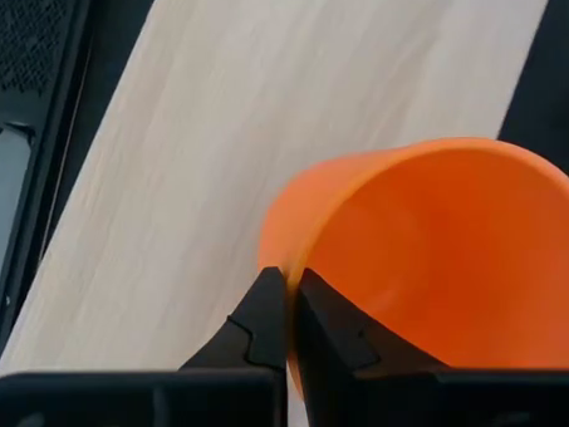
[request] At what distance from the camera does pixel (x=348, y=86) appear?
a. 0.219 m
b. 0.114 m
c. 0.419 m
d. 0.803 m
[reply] a. 0.219 m
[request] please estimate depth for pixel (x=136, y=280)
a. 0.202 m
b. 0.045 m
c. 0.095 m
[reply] a. 0.202 m
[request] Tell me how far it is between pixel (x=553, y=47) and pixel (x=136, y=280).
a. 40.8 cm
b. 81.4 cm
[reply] a. 40.8 cm
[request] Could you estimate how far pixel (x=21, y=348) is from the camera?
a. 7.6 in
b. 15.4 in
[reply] a. 7.6 in
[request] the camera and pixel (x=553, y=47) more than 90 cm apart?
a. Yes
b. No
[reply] b. No
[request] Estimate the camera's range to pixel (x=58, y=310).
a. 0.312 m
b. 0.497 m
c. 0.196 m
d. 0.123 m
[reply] c. 0.196 m
